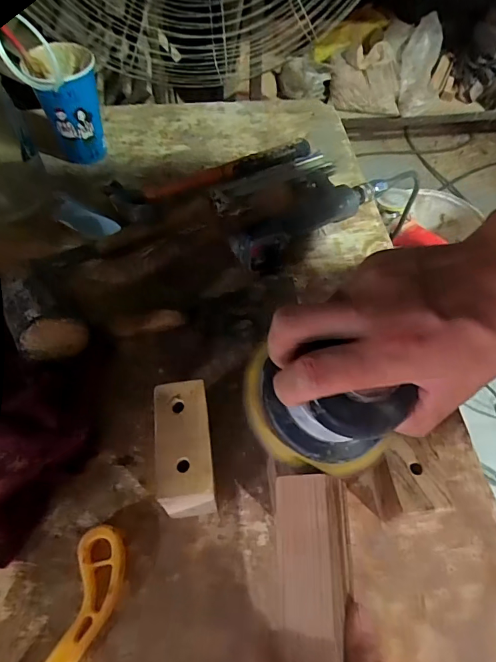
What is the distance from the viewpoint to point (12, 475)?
344mm

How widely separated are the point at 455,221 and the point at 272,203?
2.808ft

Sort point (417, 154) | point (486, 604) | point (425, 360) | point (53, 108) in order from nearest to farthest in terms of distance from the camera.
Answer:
point (425, 360) < point (486, 604) < point (53, 108) < point (417, 154)

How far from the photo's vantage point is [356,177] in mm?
613

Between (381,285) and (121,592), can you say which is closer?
(381,285)

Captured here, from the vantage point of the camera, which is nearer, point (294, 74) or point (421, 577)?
point (421, 577)

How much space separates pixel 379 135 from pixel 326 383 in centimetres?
184.8

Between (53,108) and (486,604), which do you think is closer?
(486,604)

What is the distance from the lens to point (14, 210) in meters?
0.560

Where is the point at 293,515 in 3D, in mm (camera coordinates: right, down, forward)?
(30, 121, 286)

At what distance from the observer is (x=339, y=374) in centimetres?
22.5

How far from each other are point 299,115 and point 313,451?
0.576 m

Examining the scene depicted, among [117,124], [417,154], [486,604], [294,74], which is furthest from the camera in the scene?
[417,154]

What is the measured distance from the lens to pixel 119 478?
0.386m

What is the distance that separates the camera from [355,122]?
5.385 feet

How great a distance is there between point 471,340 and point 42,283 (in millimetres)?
355

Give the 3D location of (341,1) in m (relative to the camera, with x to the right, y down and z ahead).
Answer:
(0.291, -1.024, 1.356)

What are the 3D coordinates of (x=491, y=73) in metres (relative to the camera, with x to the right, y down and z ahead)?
(0.915, -0.967, 1.644)

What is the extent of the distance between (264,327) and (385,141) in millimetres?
1656

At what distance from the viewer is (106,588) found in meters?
0.341

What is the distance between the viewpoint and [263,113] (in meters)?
0.687

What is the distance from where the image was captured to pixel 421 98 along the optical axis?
160.8 cm
